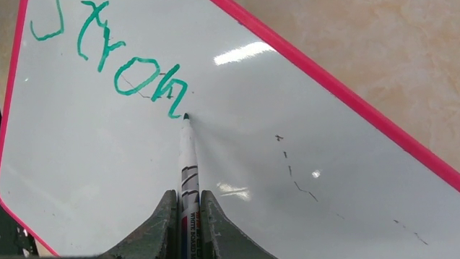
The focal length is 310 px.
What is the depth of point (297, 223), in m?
0.182
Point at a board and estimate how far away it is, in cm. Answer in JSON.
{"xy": [139, 52], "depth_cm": 18.2}
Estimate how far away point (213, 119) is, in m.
0.178
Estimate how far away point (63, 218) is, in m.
0.284
